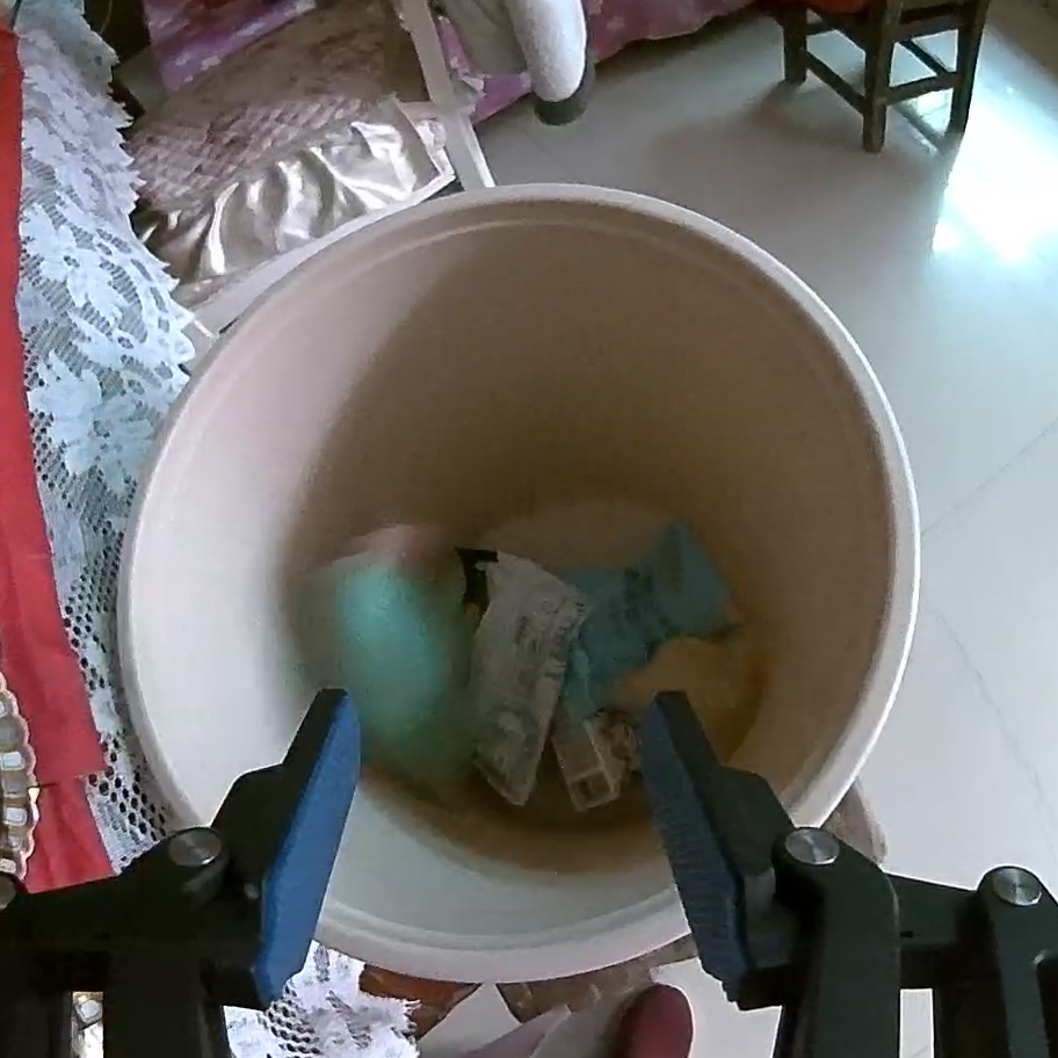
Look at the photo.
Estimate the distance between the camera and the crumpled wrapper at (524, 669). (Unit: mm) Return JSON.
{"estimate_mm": 375}
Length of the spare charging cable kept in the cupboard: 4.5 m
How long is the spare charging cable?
4.5 m
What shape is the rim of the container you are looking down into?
Round
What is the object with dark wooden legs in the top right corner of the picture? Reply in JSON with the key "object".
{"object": "wooden stool or chair"}
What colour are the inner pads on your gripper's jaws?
The pads are blue.
